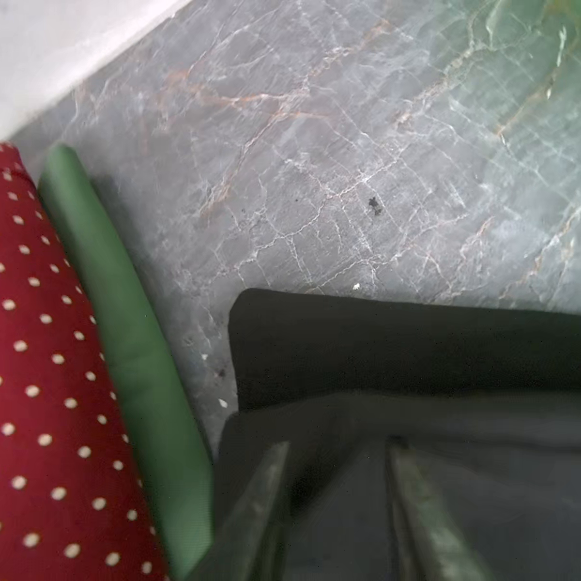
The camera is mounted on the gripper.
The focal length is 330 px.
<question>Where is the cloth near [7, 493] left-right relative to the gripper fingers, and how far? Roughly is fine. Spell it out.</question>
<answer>eleven centimetres to the left</answer>
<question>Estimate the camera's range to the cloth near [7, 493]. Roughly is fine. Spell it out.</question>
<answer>ten centimetres</answer>
